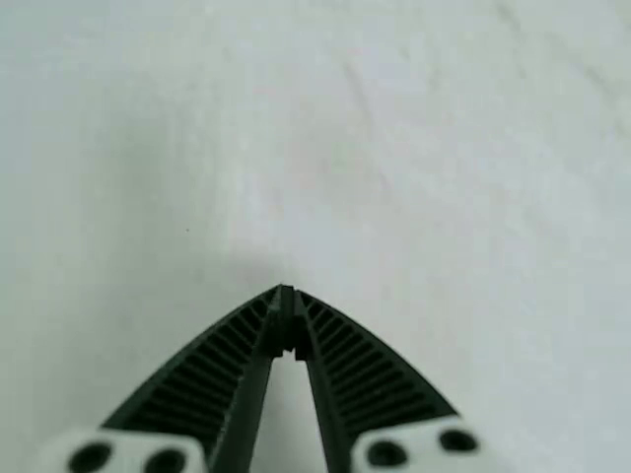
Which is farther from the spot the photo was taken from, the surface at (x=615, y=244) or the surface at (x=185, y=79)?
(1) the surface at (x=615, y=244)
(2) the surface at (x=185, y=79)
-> 2
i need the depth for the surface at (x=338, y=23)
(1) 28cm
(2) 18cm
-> 2
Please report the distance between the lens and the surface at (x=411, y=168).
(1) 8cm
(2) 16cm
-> 2
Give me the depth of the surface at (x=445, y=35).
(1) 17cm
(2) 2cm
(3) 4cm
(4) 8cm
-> 1
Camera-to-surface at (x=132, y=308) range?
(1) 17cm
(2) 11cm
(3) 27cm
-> 1
